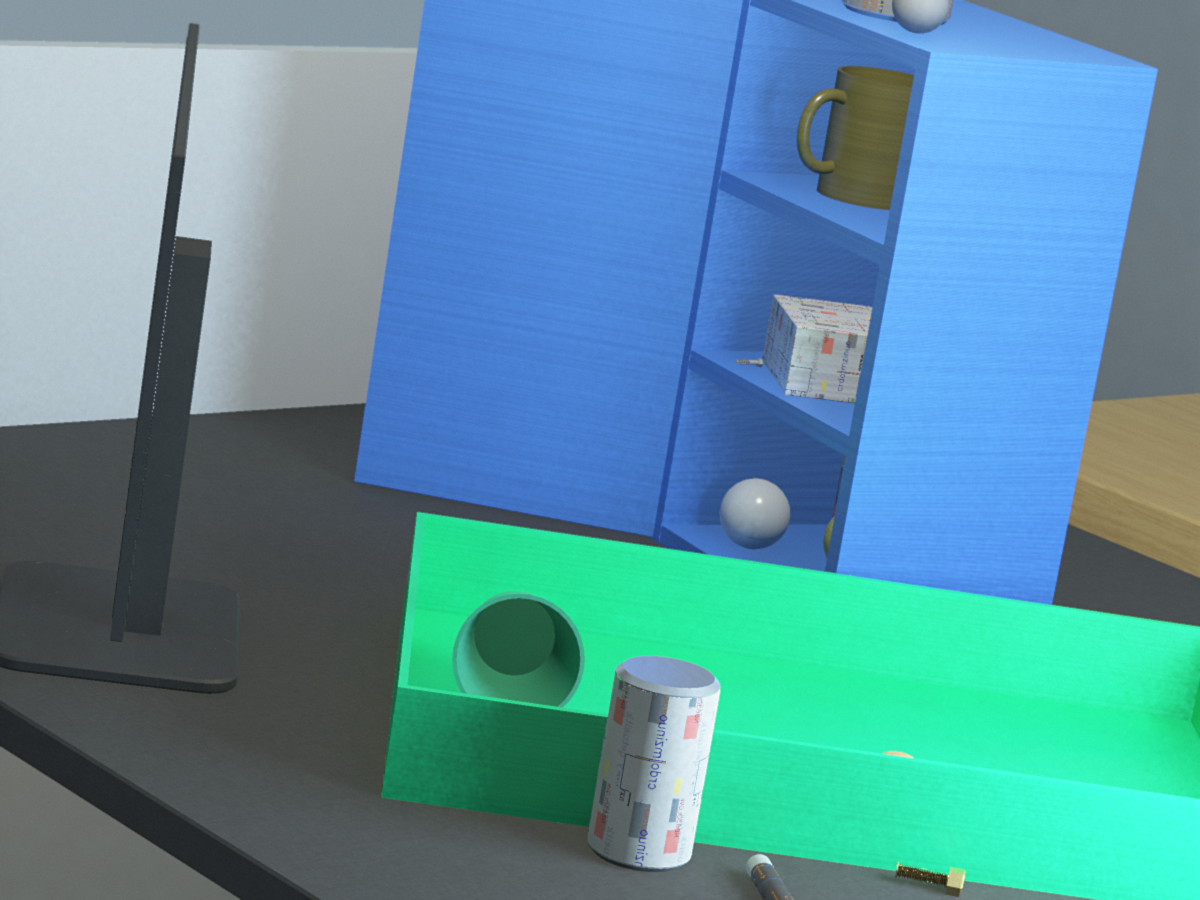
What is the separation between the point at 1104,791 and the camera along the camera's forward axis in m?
2.37

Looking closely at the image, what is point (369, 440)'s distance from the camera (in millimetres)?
3039

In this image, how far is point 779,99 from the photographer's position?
295.2 cm

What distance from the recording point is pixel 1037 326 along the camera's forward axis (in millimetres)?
2825

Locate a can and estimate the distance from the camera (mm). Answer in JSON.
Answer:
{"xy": [653, 763], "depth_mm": 2288}

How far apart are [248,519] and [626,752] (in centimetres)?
69.3

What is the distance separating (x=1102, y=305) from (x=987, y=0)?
4264 mm

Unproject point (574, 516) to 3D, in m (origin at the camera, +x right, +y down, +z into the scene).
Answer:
(-0.021, 0.054, 3.034)

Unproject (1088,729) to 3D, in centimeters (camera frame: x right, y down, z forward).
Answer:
(35.7, 20.4, 271.9)

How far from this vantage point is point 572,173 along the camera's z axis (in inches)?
116.78

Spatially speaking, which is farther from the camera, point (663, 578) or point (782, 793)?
point (663, 578)

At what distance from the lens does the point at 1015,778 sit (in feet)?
7.77

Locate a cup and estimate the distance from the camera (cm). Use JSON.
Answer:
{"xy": [519, 651], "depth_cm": 258.4}

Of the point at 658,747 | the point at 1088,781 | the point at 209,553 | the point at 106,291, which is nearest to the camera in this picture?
the point at 658,747

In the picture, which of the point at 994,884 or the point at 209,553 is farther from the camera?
the point at 209,553

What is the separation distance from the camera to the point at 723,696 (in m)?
2.66

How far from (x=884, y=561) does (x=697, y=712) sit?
56.3 centimetres

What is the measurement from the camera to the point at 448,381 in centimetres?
301.9

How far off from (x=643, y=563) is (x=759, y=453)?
0.33m
